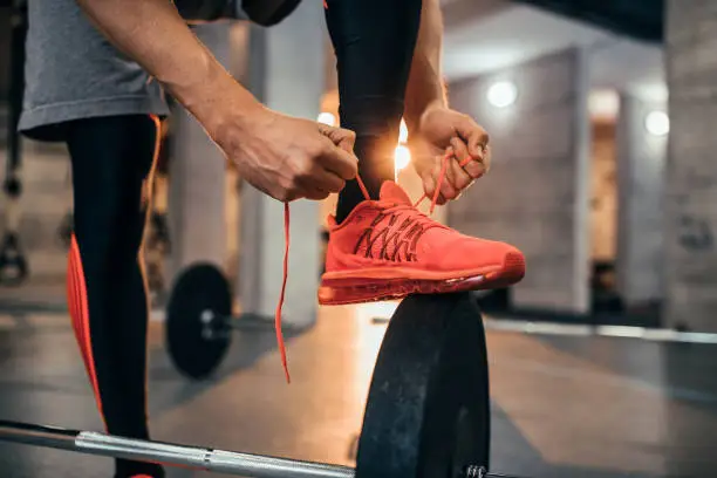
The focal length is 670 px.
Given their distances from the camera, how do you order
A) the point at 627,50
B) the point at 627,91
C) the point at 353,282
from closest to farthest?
the point at 353,282
the point at 627,50
the point at 627,91

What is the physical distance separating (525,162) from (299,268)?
2865 mm

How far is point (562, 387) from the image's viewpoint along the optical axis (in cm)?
192

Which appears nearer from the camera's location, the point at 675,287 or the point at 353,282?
the point at 353,282

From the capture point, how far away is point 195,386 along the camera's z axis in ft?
5.97

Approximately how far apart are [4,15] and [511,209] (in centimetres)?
409

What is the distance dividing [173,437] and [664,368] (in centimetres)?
173

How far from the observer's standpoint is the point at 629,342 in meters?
2.96

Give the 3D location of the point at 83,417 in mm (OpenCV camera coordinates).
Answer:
(-589, 383, 1445)

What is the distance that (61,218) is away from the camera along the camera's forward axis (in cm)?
694

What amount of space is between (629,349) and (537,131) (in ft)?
10.4

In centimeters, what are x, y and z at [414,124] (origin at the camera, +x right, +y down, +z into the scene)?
(7, -15, 89)

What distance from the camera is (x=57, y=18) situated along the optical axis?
0.90 meters

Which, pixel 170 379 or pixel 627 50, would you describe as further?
pixel 627 50

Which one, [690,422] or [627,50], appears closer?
[690,422]

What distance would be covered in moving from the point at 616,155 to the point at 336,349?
17.1 ft

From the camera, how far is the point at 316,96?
3492 mm

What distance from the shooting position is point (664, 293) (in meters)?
3.55

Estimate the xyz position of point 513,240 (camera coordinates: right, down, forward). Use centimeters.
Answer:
(132, 1, 572)

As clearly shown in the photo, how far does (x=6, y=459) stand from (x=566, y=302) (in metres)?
4.85

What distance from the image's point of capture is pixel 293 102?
3.44 meters

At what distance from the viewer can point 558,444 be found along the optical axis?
1.29 metres

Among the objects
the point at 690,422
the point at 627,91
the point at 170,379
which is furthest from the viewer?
the point at 627,91
